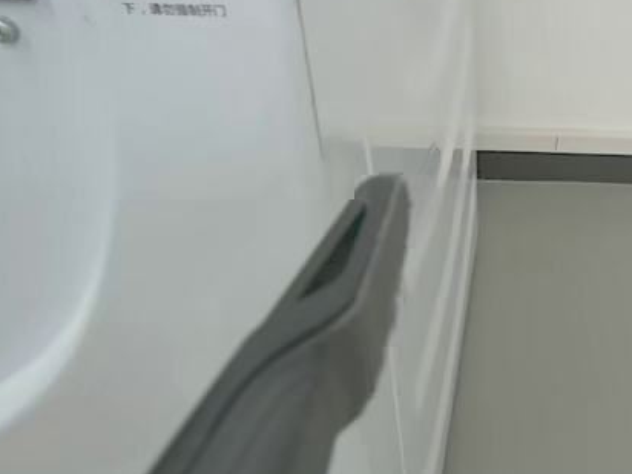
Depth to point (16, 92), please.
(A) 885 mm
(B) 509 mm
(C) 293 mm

(C) 293 mm

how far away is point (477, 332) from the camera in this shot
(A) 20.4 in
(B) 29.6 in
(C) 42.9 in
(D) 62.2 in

(B) 29.6 in

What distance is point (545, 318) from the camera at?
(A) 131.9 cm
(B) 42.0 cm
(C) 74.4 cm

(C) 74.4 cm

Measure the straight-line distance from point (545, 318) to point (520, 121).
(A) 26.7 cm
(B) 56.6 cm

(A) 26.7 cm

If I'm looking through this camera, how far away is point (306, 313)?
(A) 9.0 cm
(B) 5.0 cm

(A) 9.0 cm

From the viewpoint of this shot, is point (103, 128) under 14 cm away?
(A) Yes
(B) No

(B) No

